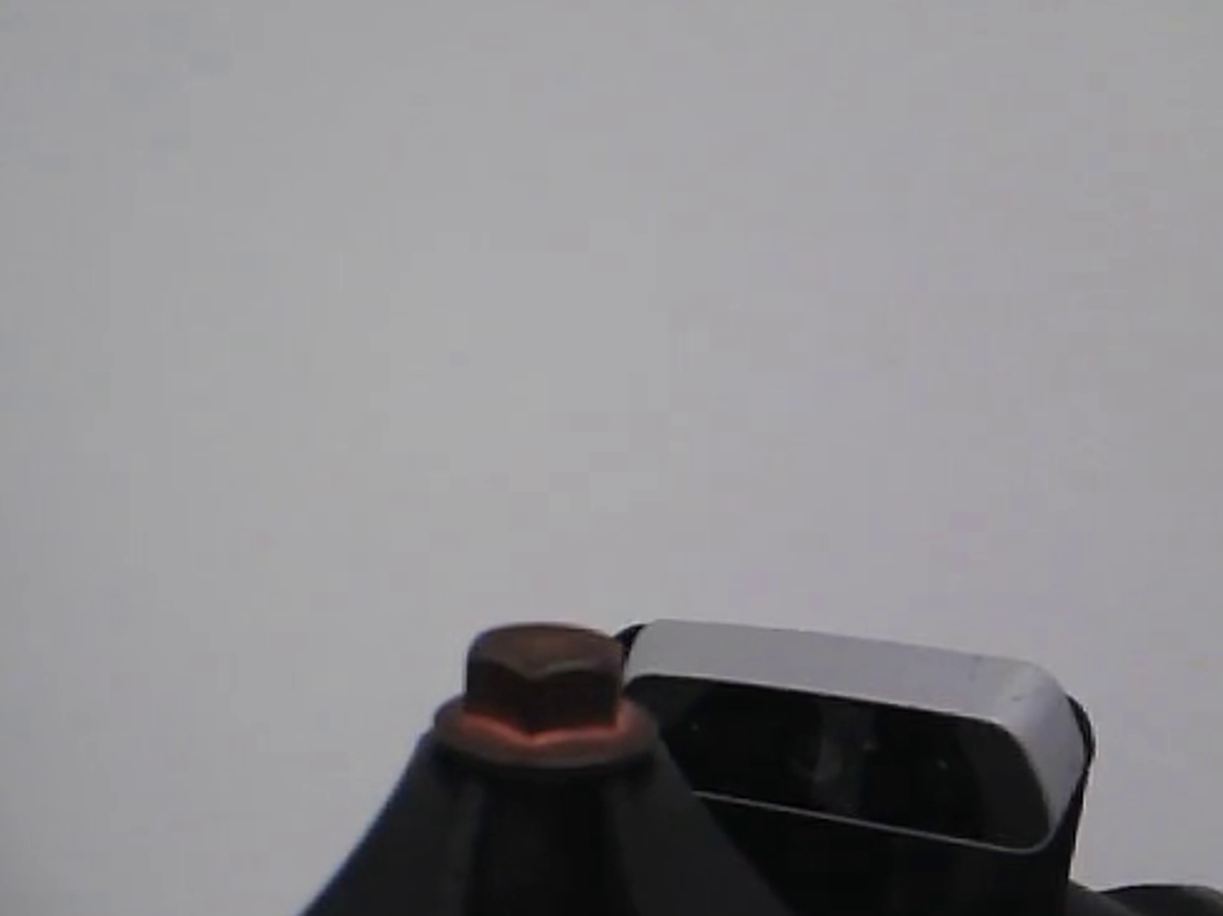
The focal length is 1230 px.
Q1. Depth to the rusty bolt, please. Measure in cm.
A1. Close to 10.6 centimeters.

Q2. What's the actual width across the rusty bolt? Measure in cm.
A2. About 1.4 centimeters, judging by the image.

